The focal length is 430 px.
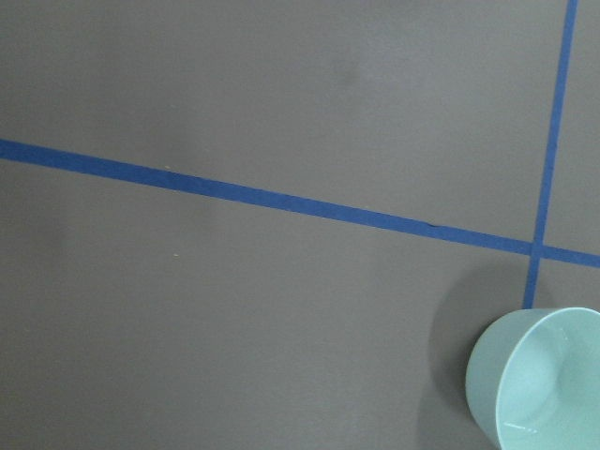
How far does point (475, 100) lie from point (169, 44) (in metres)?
0.20

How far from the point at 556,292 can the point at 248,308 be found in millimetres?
231

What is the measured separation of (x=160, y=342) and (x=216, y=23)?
18.3cm

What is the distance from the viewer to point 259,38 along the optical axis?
0.26m

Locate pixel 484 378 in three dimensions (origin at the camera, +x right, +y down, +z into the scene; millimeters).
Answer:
(113, 93, 266)

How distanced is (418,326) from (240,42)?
0.691ft

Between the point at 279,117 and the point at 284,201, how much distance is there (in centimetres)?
5.0

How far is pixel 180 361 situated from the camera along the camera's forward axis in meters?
0.25

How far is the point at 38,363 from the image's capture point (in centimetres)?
22.6

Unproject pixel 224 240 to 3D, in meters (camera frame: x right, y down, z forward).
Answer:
(-0.044, 0.008, 0.252)

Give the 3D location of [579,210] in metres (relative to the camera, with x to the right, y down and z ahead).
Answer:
(0.212, -0.012, 0.328)

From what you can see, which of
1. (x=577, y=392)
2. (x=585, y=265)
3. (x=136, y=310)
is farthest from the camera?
(x=585, y=265)

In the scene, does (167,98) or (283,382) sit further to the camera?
(283,382)

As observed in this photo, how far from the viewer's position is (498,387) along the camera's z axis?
254mm

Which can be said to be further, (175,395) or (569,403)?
(569,403)

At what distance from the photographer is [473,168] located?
29.9cm

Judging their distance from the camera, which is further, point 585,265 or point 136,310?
point 585,265

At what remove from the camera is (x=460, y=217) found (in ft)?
0.98

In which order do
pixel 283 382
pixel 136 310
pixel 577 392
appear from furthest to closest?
pixel 577 392 > pixel 283 382 > pixel 136 310

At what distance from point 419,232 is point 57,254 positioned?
0.706 ft

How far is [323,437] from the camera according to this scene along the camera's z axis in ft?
0.90

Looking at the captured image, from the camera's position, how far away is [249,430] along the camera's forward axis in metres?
0.26

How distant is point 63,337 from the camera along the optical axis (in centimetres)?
22.9
